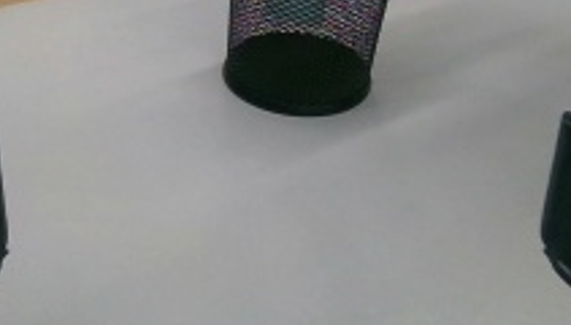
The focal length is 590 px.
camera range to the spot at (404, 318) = 21.4 cm
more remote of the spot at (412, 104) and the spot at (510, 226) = the spot at (412, 104)
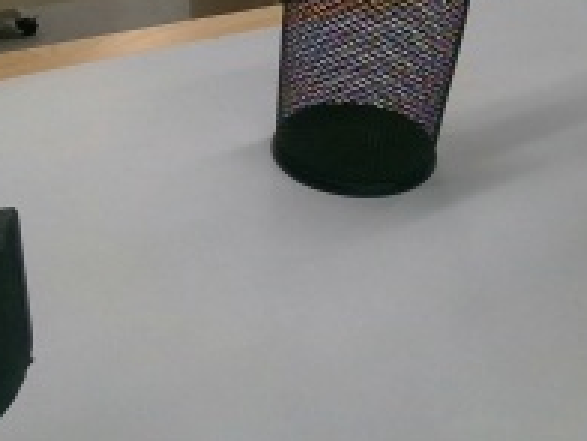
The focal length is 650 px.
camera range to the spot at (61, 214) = 27.7 cm
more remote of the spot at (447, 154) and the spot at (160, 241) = the spot at (447, 154)
